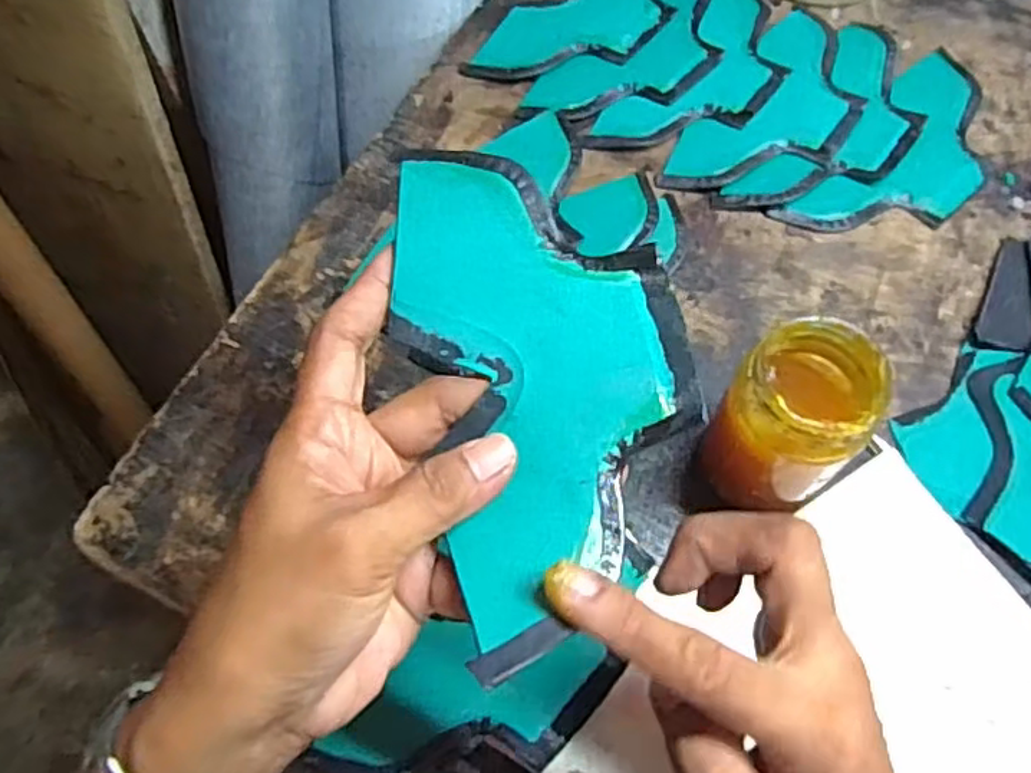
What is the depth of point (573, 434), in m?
0.251
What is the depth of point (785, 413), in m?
0.341
